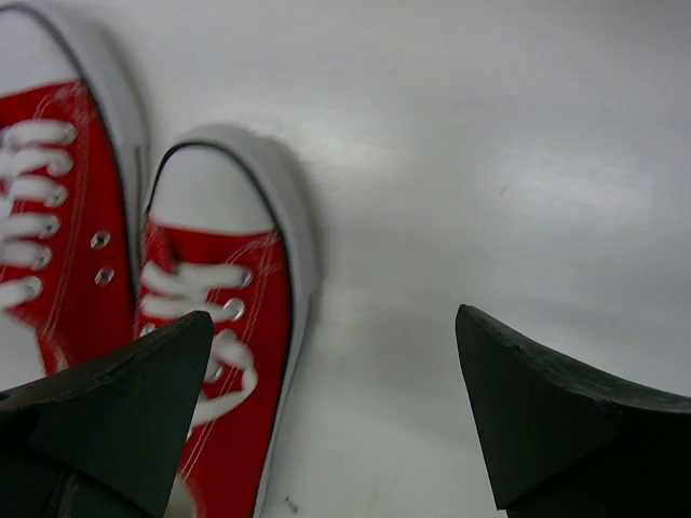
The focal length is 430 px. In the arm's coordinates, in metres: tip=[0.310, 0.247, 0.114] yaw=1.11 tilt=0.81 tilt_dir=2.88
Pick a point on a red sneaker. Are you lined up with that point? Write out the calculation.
Red sneaker: pixel (229, 253)
Going straight down, the gripper lands at: (371, 282)
Error right in the image ~ -0.061 m
Error up in the image ~ 0.019 m
Image right, in the arm's axes = (cos(yaw), sin(yaw)) = (cos(1.11), sin(1.11)) = (0.445, 0.896)
Image up, in the arm's axes = (-sin(yaw), cos(yaw)) = (-0.896, 0.445)
Move = error right * image right + error up * image up = -0.061 * (0.445, 0.896) + 0.019 * (-0.896, 0.445) = (-0.044, -0.046) m
Target = tip + move = (0.310, 0.247) + (-0.044, -0.046) = (0.266, 0.201) m
Length of the move = sqrt((-0.044)**2 + (-0.046)**2) = 0.064 m
Lined up (within 0.02 m)? 0.064 >= 0.02, so no
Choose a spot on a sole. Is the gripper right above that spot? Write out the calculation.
Sole: pixel (76, 35)
Going straight down, the gripper lands at: (371, 282)
Error right in the image ~ -0.148 m
Error up in the image ~ 0.132 m
Image right, in the arm's axes = (cos(yaw), sin(yaw)) = (cos(1.11), sin(1.11)) = (0.445, 0.896)
Image up, in the arm's axes = (-sin(yaw), cos(yaw)) = (-0.896, 0.445)
Move = error right * image right + error up * image up = -0.148 * (0.445, 0.896) + 0.132 * (-0.896, 0.445) = (-0.184, -0.074) m
Target = tip + move = (0.310, 0.247) + (-0.184, -0.074) = (0.126, 0.173) m
Length of the move = sqrt((-0.184)**2 + (-0.074)**2) = 0.198 m
Lined up (within 0.02 m)? 0.198 >= 0.02, so no
